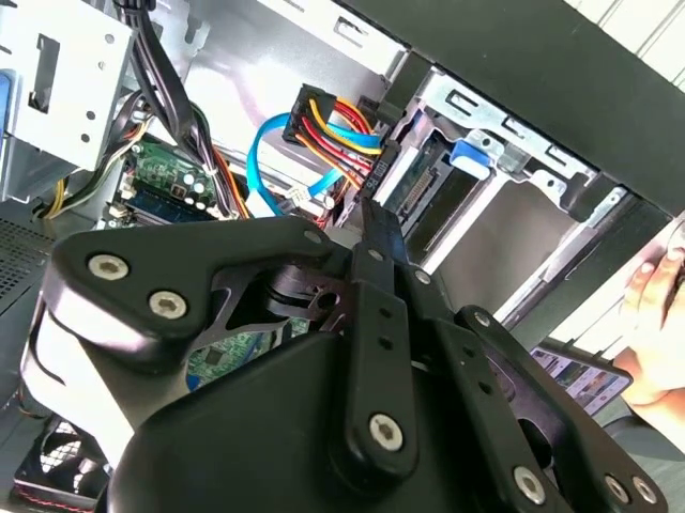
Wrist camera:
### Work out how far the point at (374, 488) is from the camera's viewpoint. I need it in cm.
roughly 6.0 cm

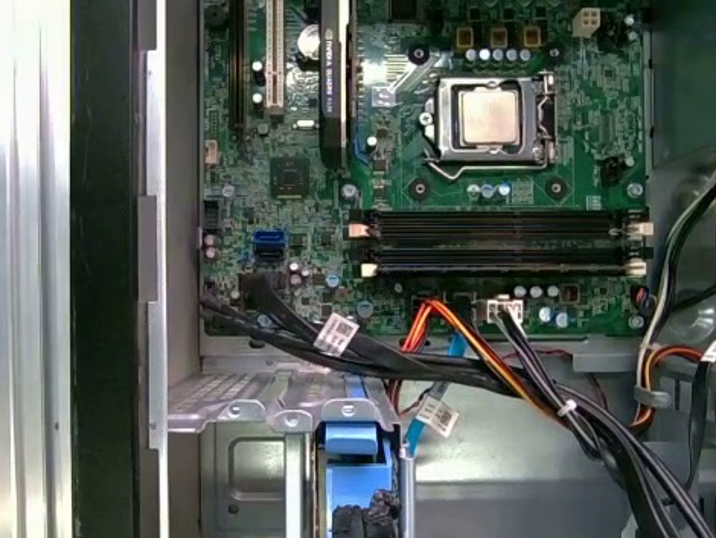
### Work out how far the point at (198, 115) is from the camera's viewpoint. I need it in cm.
roughly 34.0 cm

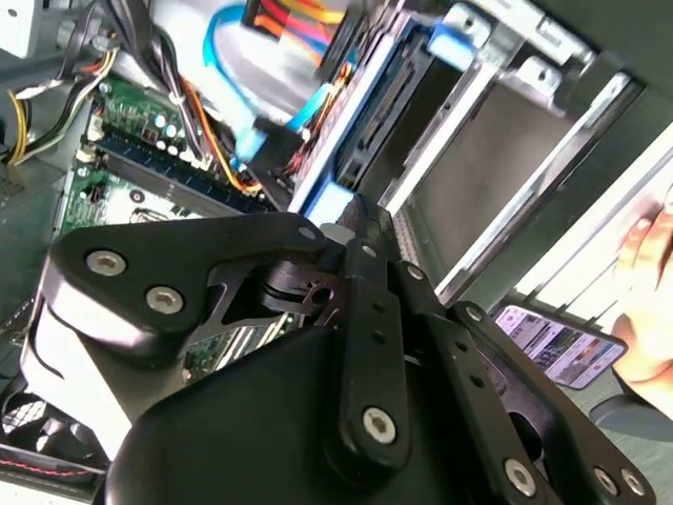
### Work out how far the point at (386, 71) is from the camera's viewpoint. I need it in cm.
roughly 17.2 cm

